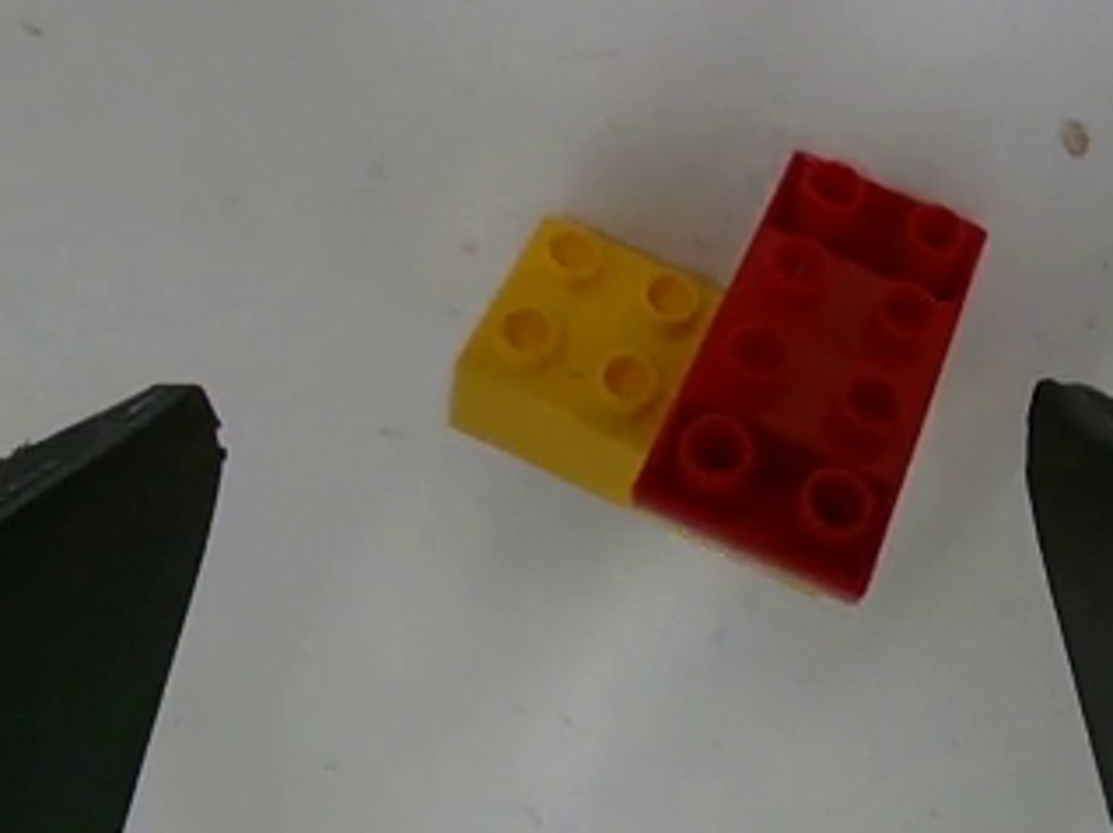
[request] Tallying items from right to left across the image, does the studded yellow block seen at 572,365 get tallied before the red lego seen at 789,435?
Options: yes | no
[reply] no
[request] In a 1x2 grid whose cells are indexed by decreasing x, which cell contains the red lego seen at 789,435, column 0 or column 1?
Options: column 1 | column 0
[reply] column 0
